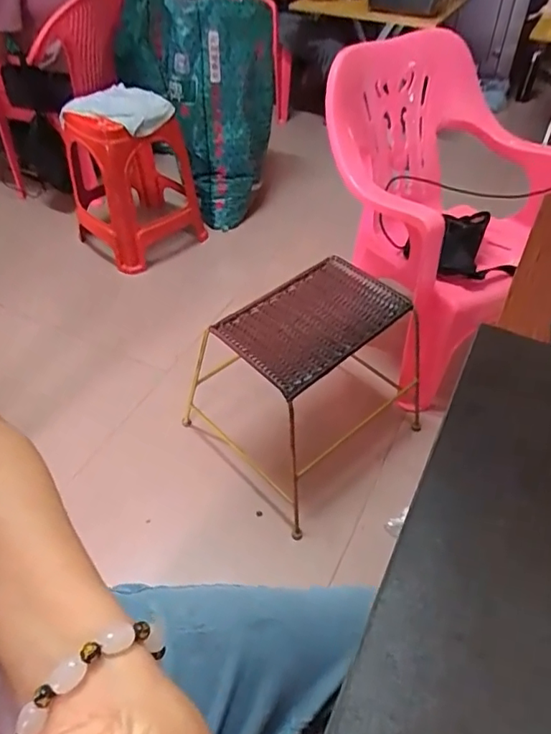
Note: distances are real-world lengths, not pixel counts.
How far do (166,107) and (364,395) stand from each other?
0.91 meters

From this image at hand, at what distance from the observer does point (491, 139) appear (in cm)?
122.0

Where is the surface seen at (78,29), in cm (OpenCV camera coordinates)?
(-55.9, -95.9, 152.0)

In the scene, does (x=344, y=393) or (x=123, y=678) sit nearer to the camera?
(x=123, y=678)

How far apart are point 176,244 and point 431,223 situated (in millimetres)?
886

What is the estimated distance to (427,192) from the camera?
4.204 feet

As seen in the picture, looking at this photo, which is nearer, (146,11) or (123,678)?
(123,678)

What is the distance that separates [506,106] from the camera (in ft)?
6.44

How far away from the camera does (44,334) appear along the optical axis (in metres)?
1.93

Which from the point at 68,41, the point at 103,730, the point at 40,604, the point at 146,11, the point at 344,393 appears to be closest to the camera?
the point at 103,730

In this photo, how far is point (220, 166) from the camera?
1600 millimetres

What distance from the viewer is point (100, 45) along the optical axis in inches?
62.51

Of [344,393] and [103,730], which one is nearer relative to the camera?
[103,730]

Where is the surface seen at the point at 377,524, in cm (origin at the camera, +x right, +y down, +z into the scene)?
(20.6, 32.0, 108.8)

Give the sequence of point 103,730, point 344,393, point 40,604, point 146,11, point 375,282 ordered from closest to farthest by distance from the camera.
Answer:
point 103,730
point 40,604
point 375,282
point 344,393
point 146,11

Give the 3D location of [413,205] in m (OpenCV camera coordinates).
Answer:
(0.255, -0.299, 0.991)

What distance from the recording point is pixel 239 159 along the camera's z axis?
1.61m

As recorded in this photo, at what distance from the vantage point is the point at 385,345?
1298 millimetres

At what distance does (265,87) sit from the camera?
1.62 m

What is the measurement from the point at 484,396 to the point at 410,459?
0.82m

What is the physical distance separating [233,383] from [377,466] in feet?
1.21

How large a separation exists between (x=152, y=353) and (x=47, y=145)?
2.377 feet

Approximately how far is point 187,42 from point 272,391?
1001 mm
